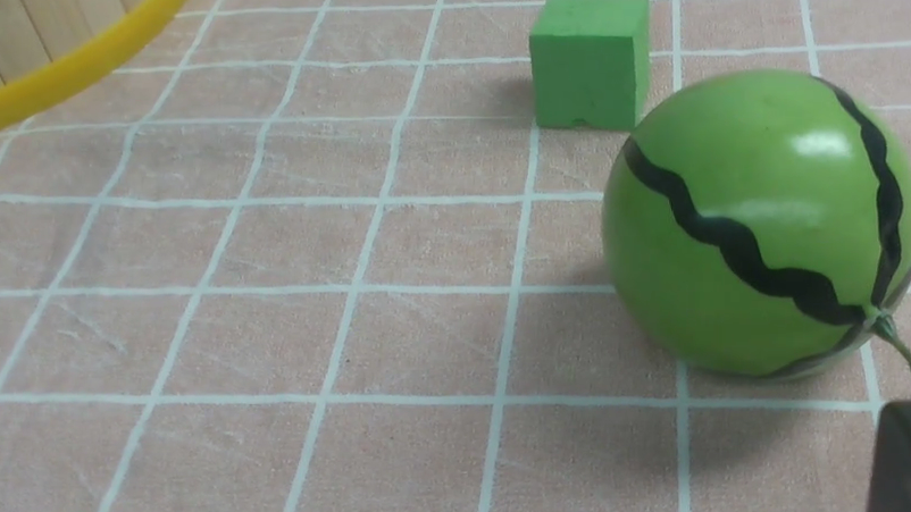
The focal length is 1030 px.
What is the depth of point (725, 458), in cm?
25.8
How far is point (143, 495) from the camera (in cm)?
26.8
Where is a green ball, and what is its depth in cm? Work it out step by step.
Location: (763, 219)
Edges: (762, 70), (762, 376)
Span in the image = 376 − 70 = 306 px
Real span ≈ 7.3 cm
Distance from the camera = focal length × real span / span in the image = 1030 × 7.3 / 306 = 24.6 cm
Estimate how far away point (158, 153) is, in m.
0.373
